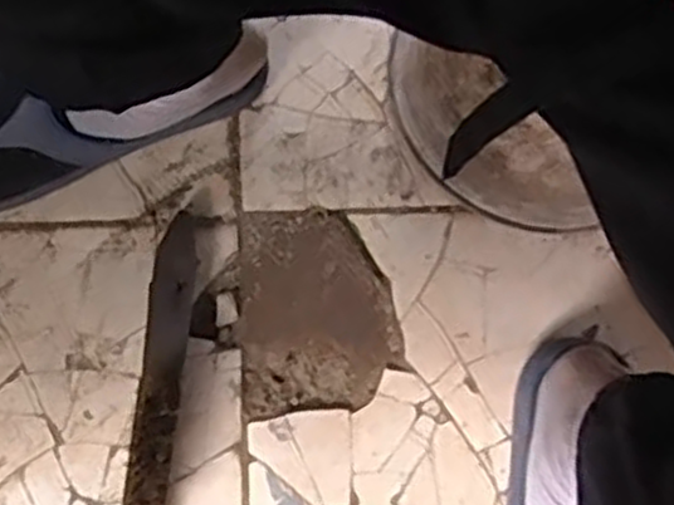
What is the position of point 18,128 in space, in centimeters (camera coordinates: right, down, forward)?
(-21.6, -8.5, 60.4)

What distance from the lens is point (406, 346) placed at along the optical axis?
67.1 centimetres

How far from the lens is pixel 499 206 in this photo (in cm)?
67.4

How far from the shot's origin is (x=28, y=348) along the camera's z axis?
2.090ft

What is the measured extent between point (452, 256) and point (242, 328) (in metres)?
0.159

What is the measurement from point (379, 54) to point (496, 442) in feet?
0.953

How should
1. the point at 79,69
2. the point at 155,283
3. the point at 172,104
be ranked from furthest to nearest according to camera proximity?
the point at 155,283 > the point at 172,104 > the point at 79,69

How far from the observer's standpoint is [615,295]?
683 mm

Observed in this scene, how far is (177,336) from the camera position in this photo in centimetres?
63.7

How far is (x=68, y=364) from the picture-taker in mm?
640

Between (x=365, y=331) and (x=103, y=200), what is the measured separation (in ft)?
0.696

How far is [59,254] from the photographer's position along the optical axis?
2.133ft

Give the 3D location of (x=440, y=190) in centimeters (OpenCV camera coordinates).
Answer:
(7.3, -4.5, 68.3)

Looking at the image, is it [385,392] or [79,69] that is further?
[385,392]

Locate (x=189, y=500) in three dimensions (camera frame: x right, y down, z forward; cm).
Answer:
(-10.2, 17.3, 63.4)

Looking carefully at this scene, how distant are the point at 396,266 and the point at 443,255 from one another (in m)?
0.034

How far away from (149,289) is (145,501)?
0.491 ft

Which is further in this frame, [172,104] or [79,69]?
[172,104]

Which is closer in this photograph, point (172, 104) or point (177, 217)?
point (172, 104)

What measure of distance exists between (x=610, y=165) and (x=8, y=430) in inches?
17.18

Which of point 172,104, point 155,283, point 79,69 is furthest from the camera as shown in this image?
point 155,283

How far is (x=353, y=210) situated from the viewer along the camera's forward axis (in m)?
0.679

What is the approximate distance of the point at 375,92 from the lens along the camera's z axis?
689mm
